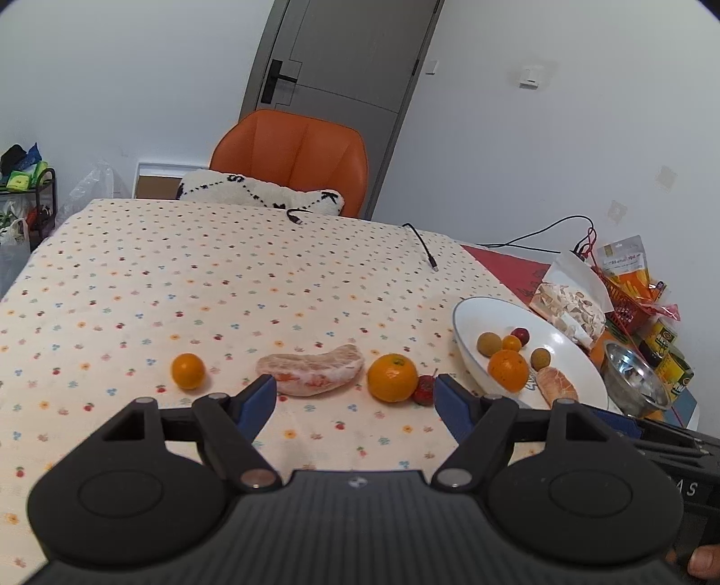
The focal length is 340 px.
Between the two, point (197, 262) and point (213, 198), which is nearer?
point (197, 262)

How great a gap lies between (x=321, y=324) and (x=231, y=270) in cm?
12.5

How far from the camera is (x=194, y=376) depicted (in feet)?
0.666

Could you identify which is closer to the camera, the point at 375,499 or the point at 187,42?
the point at 375,499

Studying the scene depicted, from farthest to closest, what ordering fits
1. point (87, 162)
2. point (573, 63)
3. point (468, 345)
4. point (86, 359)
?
point (87, 162)
point (573, 63)
point (468, 345)
point (86, 359)

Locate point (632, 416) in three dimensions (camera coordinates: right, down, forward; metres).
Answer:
(0.375, 0.158, 0.321)

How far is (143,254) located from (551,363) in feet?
1.666

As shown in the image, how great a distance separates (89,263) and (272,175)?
2.512 ft

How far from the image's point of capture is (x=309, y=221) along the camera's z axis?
561 mm

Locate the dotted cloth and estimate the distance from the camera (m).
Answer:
(225,279), 0.337 m

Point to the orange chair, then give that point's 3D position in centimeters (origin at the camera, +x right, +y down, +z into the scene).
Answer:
(292, 157), at (-20.0, -44.1, 95.8)

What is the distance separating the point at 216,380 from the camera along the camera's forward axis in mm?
225

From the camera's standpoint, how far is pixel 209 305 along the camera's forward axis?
29.3 centimetres

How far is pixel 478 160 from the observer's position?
1249 mm

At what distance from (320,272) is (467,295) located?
0.225 m

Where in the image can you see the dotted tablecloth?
[189,279]

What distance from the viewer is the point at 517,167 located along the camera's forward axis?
1068 mm

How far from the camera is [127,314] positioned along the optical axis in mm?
244

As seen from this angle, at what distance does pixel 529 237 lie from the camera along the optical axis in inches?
41.00

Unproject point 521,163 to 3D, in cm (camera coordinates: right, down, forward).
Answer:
(60.2, -50.5, 105.2)
